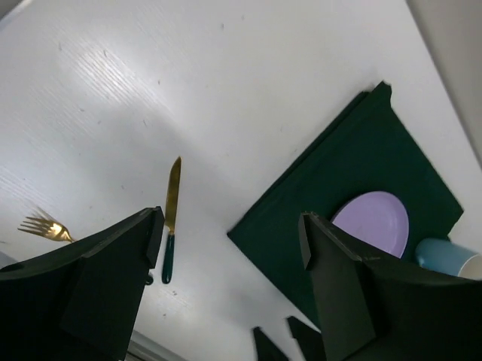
If the gold fork at x=42, y=226 and the knife at x=175, y=177 were both pushed leftward across the camera's view, which of the knife at x=175, y=177 or the gold fork at x=42, y=226 would be in the lead?
Answer:
the gold fork
To slip past the gold fork at x=42, y=226 without contact, should the gripper travel along the right or left part of the frame?
Answer:
right
